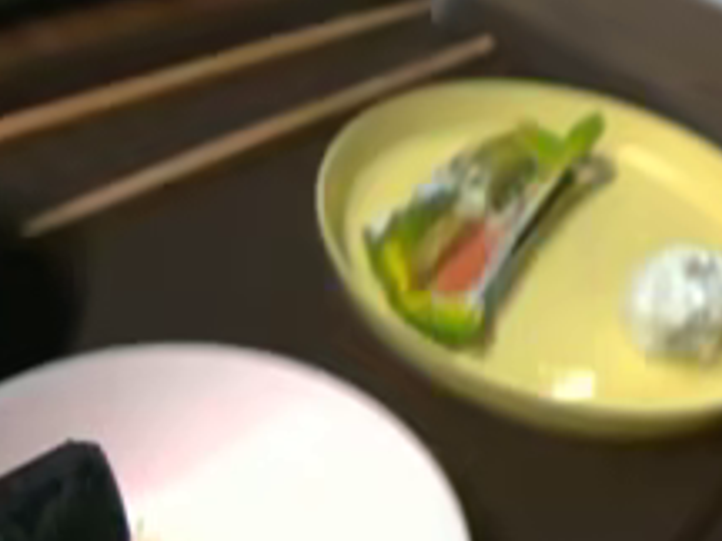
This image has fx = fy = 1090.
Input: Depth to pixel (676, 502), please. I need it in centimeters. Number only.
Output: 31.5
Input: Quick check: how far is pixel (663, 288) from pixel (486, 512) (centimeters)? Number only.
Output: 9.3
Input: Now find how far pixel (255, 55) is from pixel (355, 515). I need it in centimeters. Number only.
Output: 25.8
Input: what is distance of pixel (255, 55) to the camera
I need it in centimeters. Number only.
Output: 47.5
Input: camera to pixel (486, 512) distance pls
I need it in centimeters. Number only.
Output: 30.6
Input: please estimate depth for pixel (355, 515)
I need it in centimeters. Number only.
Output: 26.8
